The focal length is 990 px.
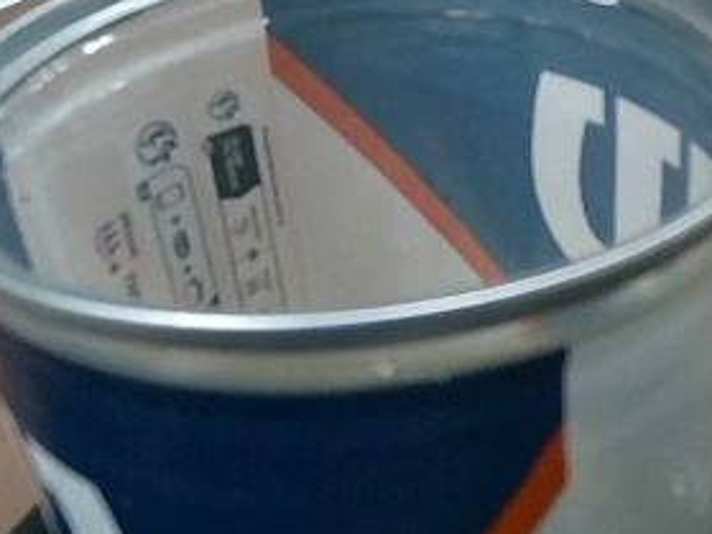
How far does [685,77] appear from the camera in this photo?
0.13m

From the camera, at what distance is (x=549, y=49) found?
14.6 centimetres

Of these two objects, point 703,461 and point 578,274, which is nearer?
point 578,274

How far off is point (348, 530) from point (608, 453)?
0.03 m

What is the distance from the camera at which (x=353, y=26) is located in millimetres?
154

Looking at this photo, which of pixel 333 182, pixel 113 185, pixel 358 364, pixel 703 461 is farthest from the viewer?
pixel 333 182

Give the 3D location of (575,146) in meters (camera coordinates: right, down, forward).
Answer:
(0.034, -0.019, 0.151)

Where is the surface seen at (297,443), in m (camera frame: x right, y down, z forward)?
(-0.005, 0.015, 0.092)

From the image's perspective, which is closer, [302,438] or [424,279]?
[302,438]

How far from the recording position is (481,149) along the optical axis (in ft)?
0.52

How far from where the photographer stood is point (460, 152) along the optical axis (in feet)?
0.53

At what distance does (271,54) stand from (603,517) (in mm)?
86

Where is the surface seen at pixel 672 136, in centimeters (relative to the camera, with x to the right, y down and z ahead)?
(4.5, -1.8, 13.5)

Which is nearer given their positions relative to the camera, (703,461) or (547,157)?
(703,461)

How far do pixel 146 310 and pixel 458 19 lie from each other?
0.264 feet

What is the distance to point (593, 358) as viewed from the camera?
0.09 m

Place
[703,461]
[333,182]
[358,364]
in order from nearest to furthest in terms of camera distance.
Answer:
1. [358,364]
2. [703,461]
3. [333,182]

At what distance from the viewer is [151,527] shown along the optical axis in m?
0.10

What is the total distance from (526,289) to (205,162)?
8.0 cm

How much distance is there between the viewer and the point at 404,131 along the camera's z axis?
6.37 inches

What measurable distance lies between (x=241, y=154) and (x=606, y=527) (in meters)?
0.08

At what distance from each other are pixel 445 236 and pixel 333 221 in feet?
0.06

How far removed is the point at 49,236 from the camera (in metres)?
0.14
